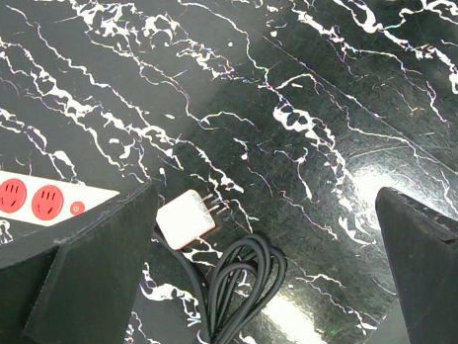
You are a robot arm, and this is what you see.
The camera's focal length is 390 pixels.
Which sideways move, left or right, lines the gripper up with the red-socket strip?
left
In terms of the image's left and right, which way does the white plug go to reach the red-socket strip?
left
gripper goes 300 millimeters forward, fingertips short of the red-socket strip? (Y/N)
N
